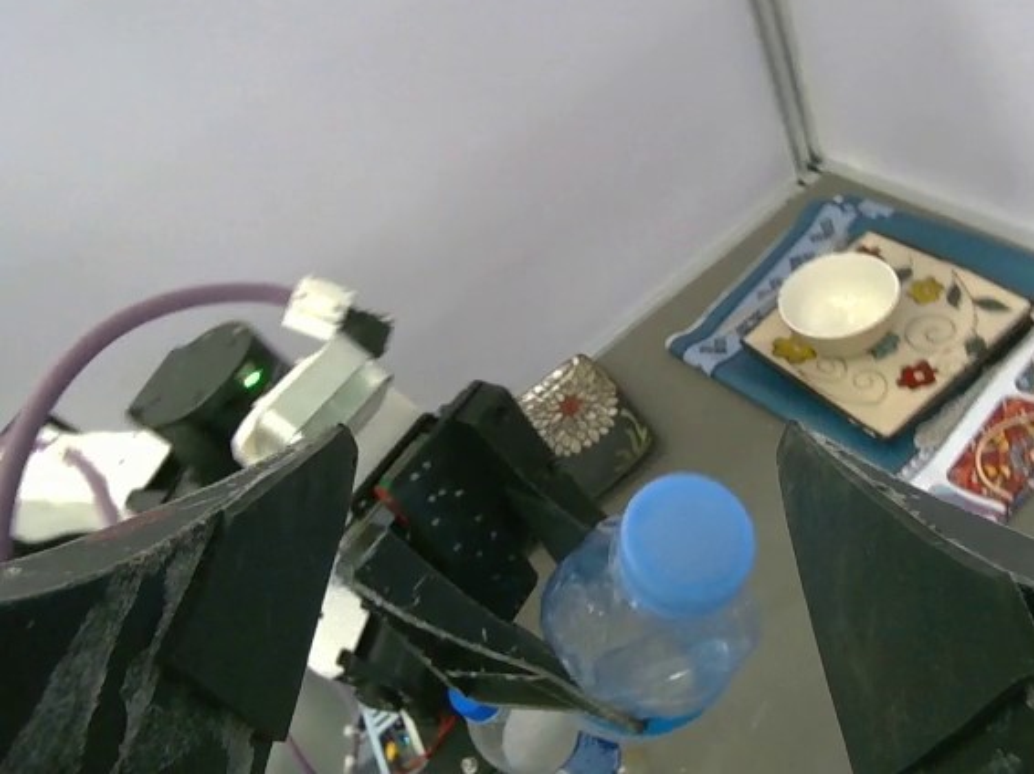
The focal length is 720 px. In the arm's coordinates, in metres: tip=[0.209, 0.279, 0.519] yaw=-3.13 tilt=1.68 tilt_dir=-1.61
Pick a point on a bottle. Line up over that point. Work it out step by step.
Bottle: pixel (647, 610)
Where the gripper would land: (623, 524)
Error right in the image ≈ 0.000 m
Error up in the image ≈ -0.016 m
Image right, in the arm's axes = (cos(yaw), sin(yaw)) = (cos(-3.13), sin(-3.13)) = (-1.000, -0.012)
Image up, in the arm's axes = (-sin(yaw), cos(yaw)) = (0.012, -1.000)
Move = error right × image right + error up × image up = 0.000 × (-1.000, -0.012) + (-0.016) × (0.012, -1.000) = (0.000, 0.016) m
New position = tip + move = (0.209, 0.279) + (0.000, 0.016) = (0.209, 0.295) m
Length of the move = √(0.000² + 0.016²) = 0.016 m
Lined up already (within 0.02 m)? 0.016 < 0.02, so yes
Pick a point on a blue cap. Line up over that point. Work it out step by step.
Blue cap: pixel (687, 532)
Where the gripper would land: (623, 524)
Error right in the image ≈ 0.014 m
Error up in the image ≈ -0.003 m
Image right, in the arm's axes = (cos(yaw), sin(yaw)) = (cos(-3.13), sin(-3.13)) = (-1.000, -0.012)
Image up, in the arm's axes = (-sin(yaw), cos(yaw)) = (0.012, -1.000)
Move = error right × image right + error up × image up = 0.014 × (-1.000, -0.012) + (-0.003) × (0.012, -1.000) = (-0.014, 0.003) m
New position = tip + move = (0.209, 0.279) + (-0.014, 0.003) = (0.195, 0.282) m
Length of the move = √((-0.014)² + 0.003²) = 0.014 m
Lined up already (within 0.02 m)? 0.014 < 0.02, so yes
